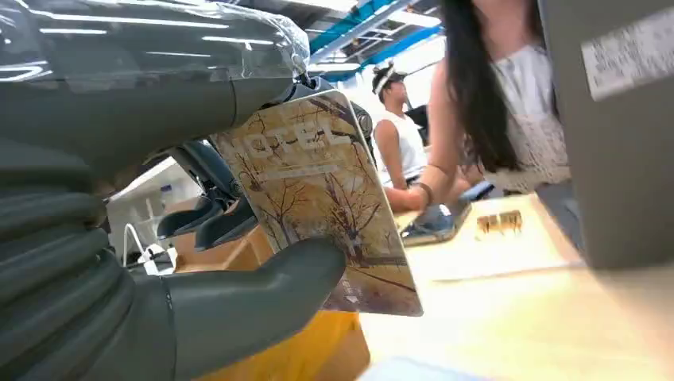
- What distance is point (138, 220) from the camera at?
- 117.4 centimetres
